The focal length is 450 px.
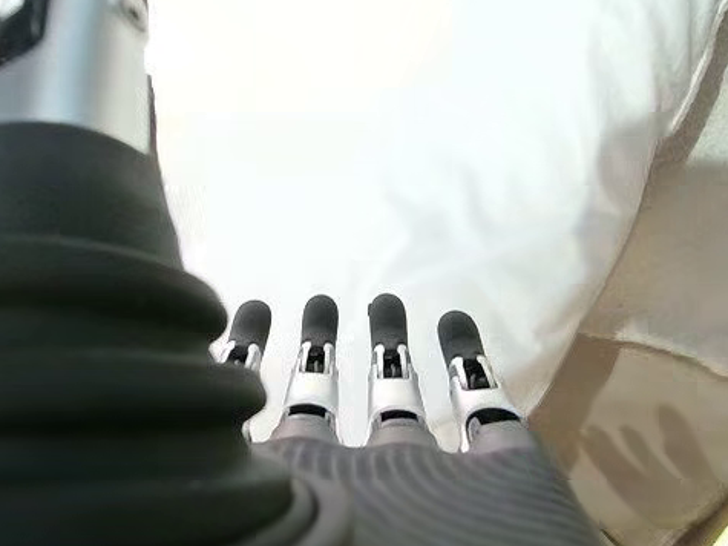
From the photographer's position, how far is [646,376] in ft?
1.38

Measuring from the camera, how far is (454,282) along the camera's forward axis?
404 mm

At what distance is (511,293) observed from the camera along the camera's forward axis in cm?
37.8

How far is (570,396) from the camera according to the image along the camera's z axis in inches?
18.71

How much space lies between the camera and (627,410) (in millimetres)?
440

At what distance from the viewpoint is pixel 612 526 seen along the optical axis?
0.47m

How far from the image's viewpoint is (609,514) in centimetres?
46.5

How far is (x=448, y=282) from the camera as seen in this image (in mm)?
407
